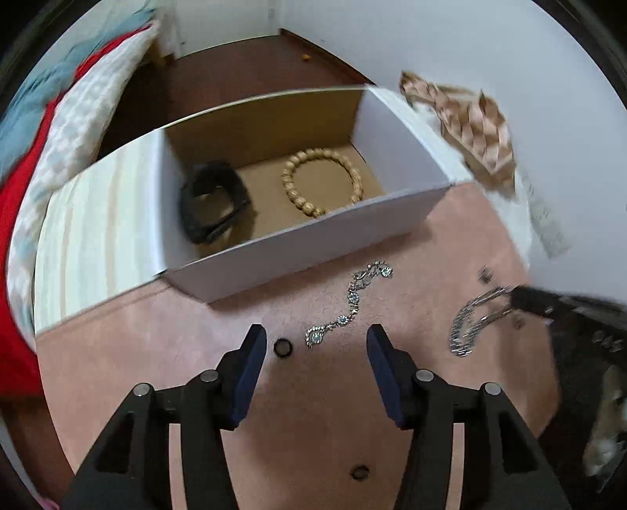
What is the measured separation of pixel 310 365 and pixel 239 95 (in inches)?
49.78

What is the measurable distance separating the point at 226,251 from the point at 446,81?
3.256 ft

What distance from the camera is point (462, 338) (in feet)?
0.556

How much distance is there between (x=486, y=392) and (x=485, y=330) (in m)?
0.150

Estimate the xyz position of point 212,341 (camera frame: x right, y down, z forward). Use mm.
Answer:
(-72, 53, 153)

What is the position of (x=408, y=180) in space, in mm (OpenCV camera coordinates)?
(75, -68, 173)

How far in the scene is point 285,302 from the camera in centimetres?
16.8

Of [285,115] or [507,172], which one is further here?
[507,172]

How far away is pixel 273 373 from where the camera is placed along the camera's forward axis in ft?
0.493

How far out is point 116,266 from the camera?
0.531ft

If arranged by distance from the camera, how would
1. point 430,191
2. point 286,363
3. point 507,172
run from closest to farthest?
1. point 430,191
2. point 286,363
3. point 507,172

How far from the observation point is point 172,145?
147 millimetres

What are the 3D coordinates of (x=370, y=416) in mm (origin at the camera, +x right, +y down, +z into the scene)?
(40, 107, 144)

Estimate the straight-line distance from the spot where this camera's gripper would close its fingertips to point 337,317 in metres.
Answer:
0.041

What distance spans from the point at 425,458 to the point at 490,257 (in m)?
0.231

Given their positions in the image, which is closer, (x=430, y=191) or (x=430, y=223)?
(x=430, y=191)

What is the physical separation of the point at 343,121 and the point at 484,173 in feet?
1.942

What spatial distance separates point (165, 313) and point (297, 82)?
1346mm

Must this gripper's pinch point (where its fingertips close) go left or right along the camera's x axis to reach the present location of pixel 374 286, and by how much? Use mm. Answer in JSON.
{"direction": "right", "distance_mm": 45}

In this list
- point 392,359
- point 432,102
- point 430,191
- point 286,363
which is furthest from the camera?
point 432,102

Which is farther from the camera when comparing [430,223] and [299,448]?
[430,223]

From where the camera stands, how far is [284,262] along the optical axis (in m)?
0.146

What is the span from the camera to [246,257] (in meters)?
0.116

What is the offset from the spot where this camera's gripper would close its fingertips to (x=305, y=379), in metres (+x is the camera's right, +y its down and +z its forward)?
(-0.006, 0.042, 0.020)

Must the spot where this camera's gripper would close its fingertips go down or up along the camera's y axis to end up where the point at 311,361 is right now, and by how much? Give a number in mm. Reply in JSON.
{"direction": "down", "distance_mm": 30}

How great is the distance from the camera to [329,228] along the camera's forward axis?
0.125 m

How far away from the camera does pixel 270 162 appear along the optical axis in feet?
0.685
